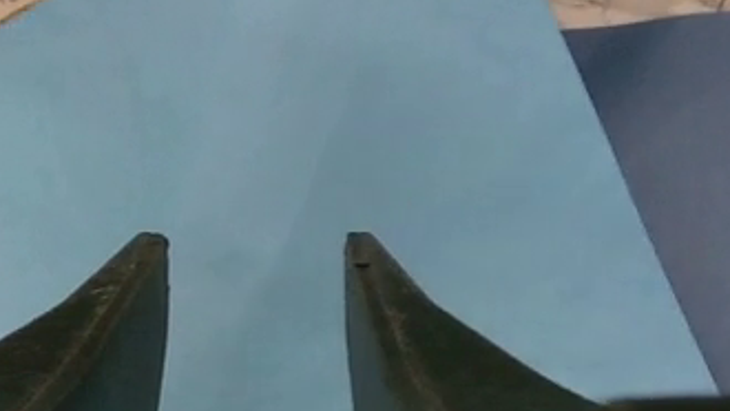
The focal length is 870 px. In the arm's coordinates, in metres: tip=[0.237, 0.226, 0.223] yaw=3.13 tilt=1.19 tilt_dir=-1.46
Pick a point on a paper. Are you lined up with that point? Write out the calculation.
Paper: at (350, 67)
Going straight down, the gripper lands at: (436, 337)
Offset right in the picture ≈ -0.006 m
Offset up in the picture ≈ 0.074 m
Picture right, in the arm's axes = (cos(yaw), sin(yaw)) = (cos(3.13), sin(3.13)) = (-1.000, 0.012)
Picture up, in the arm's axes = (-sin(yaw), cos(yaw)) = (-0.012, -1.000)
Move = offset right × picture right + offset up × picture up = -0.006 × (-1.000, 0.012) + 0.074 × (-0.012, -1.000) = (0.005, -0.074) m
Goal = tip + move = (0.237, 0.226) + (0.005, -0.074) = (0.242, 0.152) m
Distance to move = √(0.005² + (-0.074)²) = 0.074 m
Lined up (within 0.02 m)? 0.074 ≥ 0.02, so no
